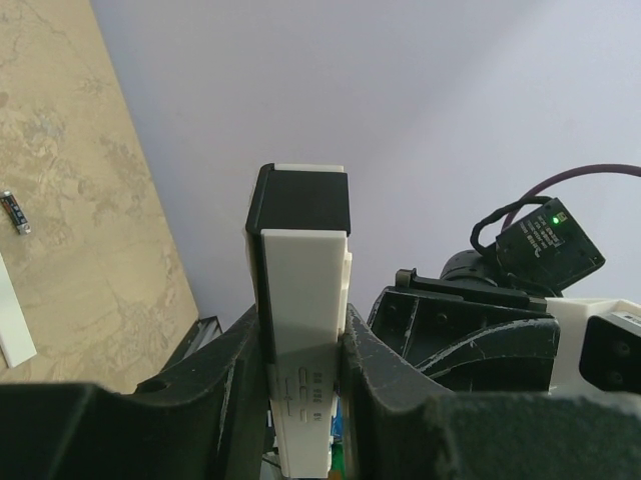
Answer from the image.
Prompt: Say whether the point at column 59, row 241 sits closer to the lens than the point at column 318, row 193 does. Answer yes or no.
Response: no

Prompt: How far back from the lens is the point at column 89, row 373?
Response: about 41.5 cm

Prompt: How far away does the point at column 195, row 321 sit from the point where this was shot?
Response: about 71.9 cm

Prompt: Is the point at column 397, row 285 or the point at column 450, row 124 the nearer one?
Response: the point at column 397, row 285

